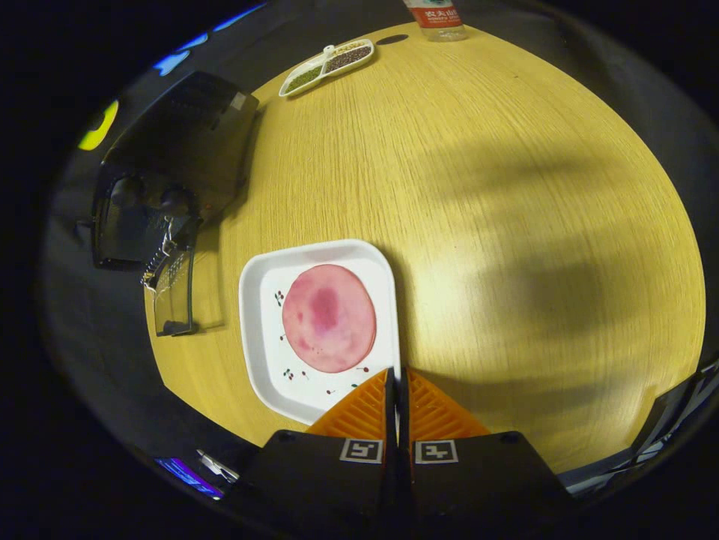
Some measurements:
Prompt: Give me the depth of the white square plate at x=265, y=281. [mm] Just the number.
Response: 204

Prompt: Measure how far pixel x=543, y=308 and the white square plate at x=265, y=281 are from each other. [mm] Just the number.
Response: 209

Prompt: Which of pixel x=330, y=134 or pixel x=205, y=314 is the shorter distance from the camera?
Response: pixel x=330, y=134

Prompt: Could you estimate how far pixel x=237, y=415 is from the camera (mm)? Just the number.
Response: 245

Prompt: Looking at this photo, is pixel x=451, y=292 or pixel x=369, y=293 farther from where the picture was taken?
Response: pixel x=369, y=293

